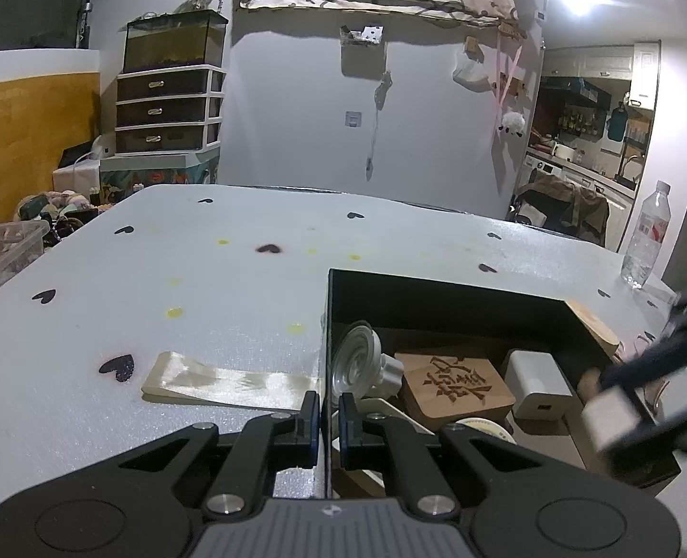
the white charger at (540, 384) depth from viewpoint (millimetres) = 218
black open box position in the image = (451, 298)
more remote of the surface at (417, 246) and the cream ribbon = surface at (417, 246)
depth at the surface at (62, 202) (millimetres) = 801
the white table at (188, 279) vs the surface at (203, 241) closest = white table at (188, 279)
